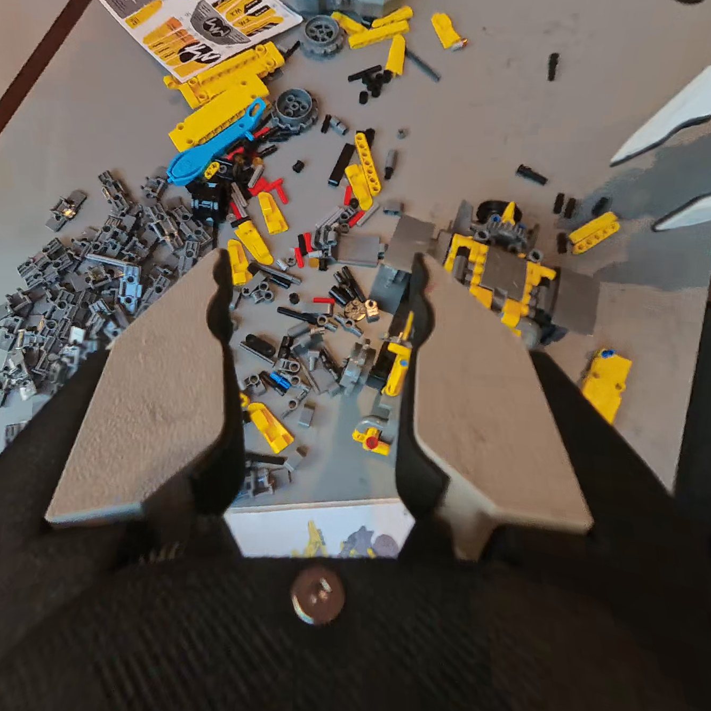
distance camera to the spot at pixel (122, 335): 9 centimetres
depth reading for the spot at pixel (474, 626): 5 centimetres
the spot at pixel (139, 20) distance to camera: 34 centimetres
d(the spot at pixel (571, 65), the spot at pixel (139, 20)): 39 centimetres
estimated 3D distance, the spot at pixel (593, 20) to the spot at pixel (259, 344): 41 centimetres
